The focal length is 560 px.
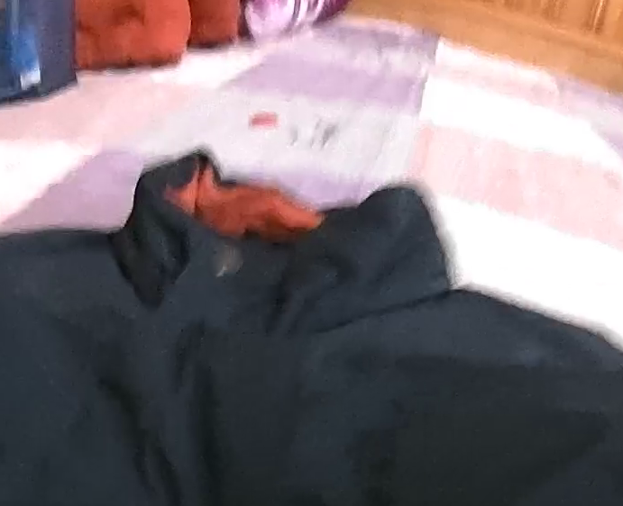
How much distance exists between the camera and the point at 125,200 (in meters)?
0.450

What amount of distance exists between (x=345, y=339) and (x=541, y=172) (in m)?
0.458

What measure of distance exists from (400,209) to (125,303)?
0.159m

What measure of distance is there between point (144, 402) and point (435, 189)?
368mm

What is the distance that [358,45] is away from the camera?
1.212 meters

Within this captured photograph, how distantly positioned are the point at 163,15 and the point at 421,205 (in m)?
0.802

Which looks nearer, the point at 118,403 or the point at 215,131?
the point at 118,403

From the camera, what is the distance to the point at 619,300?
369 millimetres

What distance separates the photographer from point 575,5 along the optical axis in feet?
4.318

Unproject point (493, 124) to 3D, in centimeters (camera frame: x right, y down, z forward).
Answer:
(25.1, -19.6, 75.5)

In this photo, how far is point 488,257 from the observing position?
39.9 cm

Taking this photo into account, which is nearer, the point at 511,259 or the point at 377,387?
the point at 377,387

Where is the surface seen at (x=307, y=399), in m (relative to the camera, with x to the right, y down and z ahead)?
(-0.002, 0.058, 0.214)

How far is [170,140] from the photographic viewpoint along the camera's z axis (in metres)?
0.579

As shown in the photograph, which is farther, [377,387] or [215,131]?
[215,131]

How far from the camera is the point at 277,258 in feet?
0.999

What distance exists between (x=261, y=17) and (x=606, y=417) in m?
1.084

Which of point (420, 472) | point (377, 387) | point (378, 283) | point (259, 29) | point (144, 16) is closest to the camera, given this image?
point (420, 472)

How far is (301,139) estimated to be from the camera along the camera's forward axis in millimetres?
604

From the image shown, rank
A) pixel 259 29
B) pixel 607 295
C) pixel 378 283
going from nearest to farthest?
pixel 378 283
pixel 607 295
pixel 259 29

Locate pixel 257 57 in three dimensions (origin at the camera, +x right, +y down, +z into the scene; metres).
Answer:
(-0.111, -0.379, 1.008)

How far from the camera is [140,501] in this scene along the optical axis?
0.167 m

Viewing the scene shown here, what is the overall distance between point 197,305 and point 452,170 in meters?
0.369
